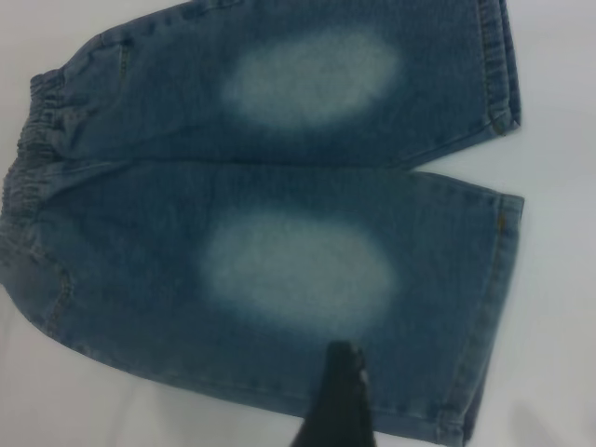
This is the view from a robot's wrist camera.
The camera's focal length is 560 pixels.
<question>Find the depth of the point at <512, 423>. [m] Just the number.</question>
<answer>0.398</answer>
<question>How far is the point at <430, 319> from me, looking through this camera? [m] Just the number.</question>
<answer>0.439</answer>
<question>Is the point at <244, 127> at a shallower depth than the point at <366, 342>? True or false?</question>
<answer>false</answer>
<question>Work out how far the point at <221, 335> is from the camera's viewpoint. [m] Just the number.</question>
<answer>0.501</answer>
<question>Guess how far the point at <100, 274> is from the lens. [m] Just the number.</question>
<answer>0.561</answer>
